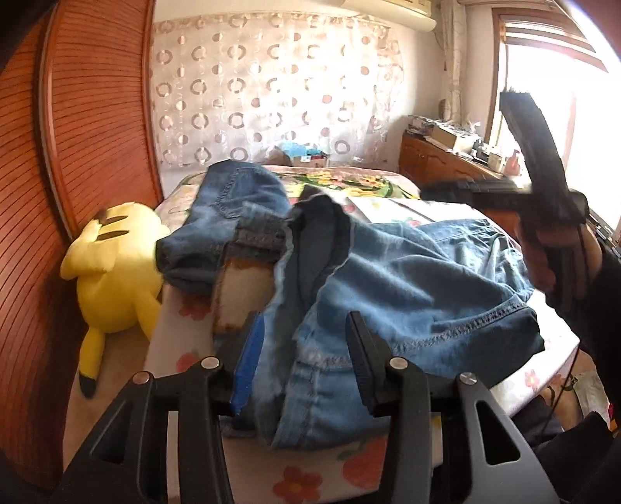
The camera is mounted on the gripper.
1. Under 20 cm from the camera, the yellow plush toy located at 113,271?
Nope
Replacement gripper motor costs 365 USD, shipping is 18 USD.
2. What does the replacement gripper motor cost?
365 USD
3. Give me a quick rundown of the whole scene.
A bedroom with denim clothes heaped on a flower-patterned bed and a yellow plush toy beside it. Black gripper jaws reach in from the bottom, and a hand on the right holds another black device. Behind are a patterned curtain, a wooden unit with clutter on top and a bright window.
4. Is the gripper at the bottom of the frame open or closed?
open
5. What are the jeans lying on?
the bed
